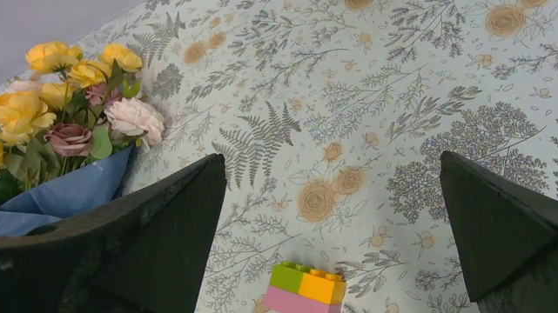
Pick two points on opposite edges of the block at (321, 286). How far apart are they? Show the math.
Actual size ≈ 4.0 cm
Opposite edges: (302, 281), (344, 292)
Apparent size = √((344 - 302)² + (292 - 281)²) = 43 px
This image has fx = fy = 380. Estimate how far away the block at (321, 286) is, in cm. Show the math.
Depth = focal length × actual size / apparent size = 380 × 4.0 / 43 = 35.3 cm
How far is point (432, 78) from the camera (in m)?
0.407
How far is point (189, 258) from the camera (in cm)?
11.3
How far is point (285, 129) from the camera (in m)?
0.450
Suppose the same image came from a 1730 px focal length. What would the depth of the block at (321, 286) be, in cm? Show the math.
Depth = focal length × actual size / apparent size = 1730 × 4.0 / 43 = 160.9 cm
